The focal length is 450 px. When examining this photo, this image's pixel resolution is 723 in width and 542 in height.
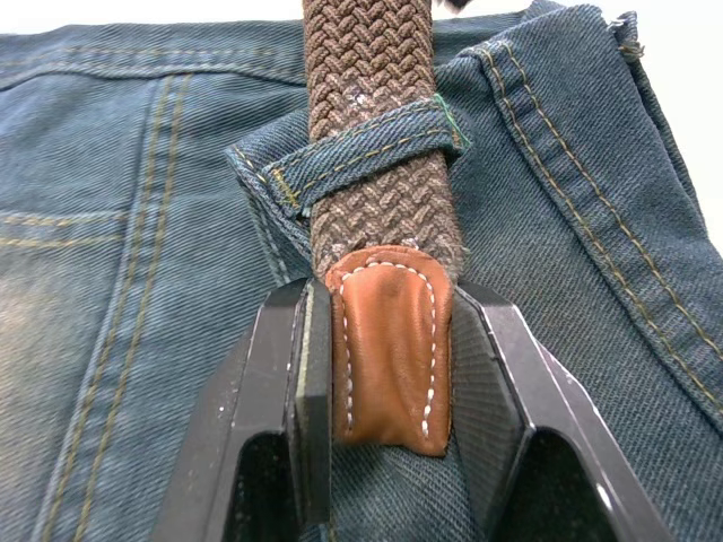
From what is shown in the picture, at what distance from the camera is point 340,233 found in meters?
0.09

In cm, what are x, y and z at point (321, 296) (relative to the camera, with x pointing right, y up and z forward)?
(-0.7, -0.5, 8.0)

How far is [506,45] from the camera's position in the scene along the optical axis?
0.372ft

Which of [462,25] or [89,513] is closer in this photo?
[89,513]

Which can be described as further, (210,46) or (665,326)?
(210,46)

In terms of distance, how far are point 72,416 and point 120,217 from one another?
0.05 m

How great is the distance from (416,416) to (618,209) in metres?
0.07

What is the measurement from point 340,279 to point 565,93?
76mm

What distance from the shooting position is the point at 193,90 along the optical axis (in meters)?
0.13

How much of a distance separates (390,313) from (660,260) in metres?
0.06

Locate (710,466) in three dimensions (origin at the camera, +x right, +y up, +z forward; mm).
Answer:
(65, -37, 82)

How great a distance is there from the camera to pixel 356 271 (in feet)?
0.30

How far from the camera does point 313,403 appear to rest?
0.06 meters

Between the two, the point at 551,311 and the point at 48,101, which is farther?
the point at 48,101

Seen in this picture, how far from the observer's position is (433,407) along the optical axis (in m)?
0.08

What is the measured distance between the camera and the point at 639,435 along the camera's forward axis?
0.09 meters

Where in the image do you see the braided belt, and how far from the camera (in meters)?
[382, 206], 0.095 meters

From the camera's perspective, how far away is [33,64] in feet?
0.45
